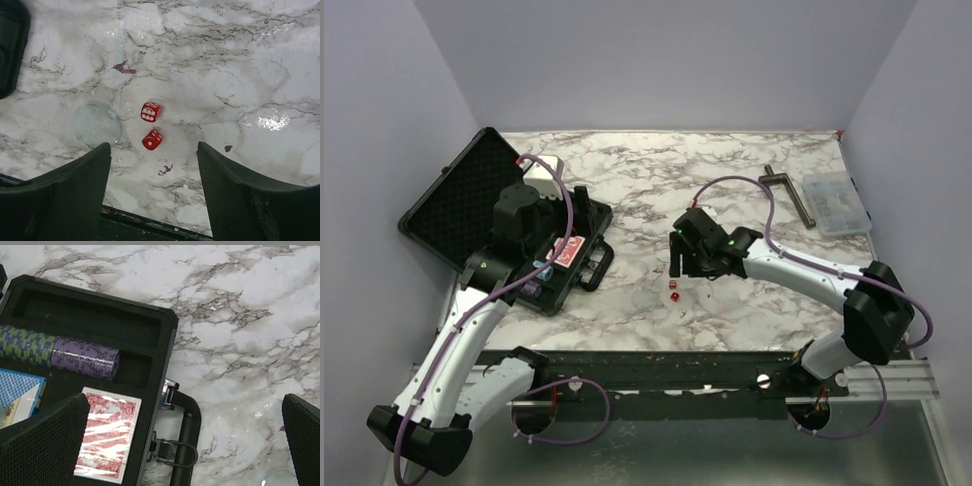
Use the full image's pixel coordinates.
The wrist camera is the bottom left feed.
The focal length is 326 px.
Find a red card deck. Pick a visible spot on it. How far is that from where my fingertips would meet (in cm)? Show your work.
Where the fingertips would meet: pixel (184, 401), depth ≈ 14.9 cm
Red card deck: pixel (107, 431), depth ≈ 34.4 cm
Ahead = object depth − fingertip depth = 34.4 − 14.9 = 19.5 cm
Right of the fingertips ≈ -9.1 cm
Down from the fingertips ≈ 5.7 cm
Total distance = √(ahead² + right² + down²) = √(19.5² + (-9.1)² + 5.7²) = 22.3 cm
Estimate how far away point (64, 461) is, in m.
0.124
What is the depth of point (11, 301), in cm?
38.4
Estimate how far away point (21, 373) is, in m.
0.348
